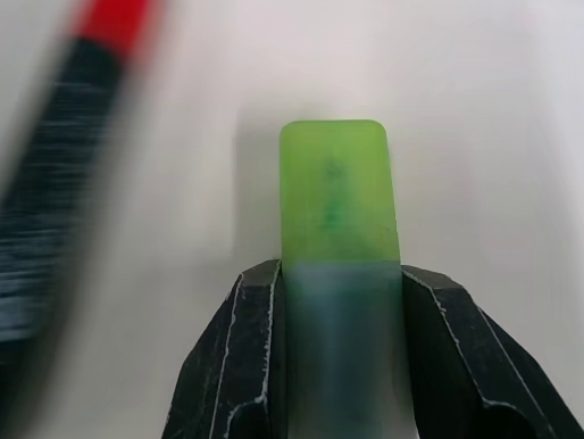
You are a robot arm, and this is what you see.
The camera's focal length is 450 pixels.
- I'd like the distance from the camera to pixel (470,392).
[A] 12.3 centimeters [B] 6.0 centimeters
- [B] 6.0 centimeters
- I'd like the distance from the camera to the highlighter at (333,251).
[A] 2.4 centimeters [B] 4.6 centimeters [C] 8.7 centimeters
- [C] 8.7 centimeters
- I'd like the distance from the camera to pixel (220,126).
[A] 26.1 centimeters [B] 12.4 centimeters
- [B] 12.4 centimeters
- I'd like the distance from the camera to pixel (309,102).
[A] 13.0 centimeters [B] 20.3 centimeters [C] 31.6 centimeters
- [A] 13.0 centimeters
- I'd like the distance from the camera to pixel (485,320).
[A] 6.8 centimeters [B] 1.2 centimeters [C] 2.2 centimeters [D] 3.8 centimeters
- [A] 6.8 centimeters
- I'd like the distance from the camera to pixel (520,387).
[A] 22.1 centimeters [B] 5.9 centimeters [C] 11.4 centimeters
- [B] 5.9 centimeters
